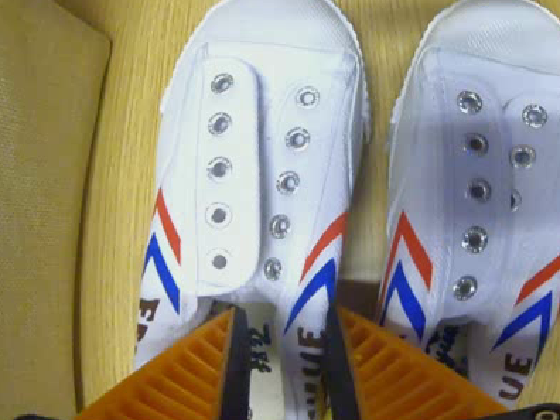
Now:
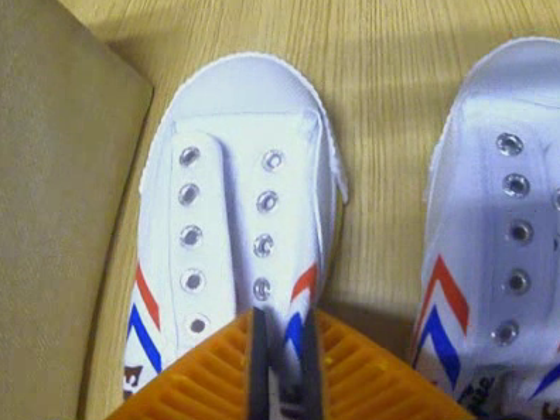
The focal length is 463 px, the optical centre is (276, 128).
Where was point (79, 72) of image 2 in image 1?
[36, 39]
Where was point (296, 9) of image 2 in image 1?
out of view
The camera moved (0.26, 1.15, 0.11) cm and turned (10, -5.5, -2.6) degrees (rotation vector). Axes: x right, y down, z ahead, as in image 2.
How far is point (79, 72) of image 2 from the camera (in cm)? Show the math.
In image 1: (36, 39)
Lens distortion: too large to triangulate
Estimated depth: about 17.7 cm
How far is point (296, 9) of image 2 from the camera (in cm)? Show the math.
In image 1: out of view, so can't triangulate
Estimated depth: about 22.8 cm
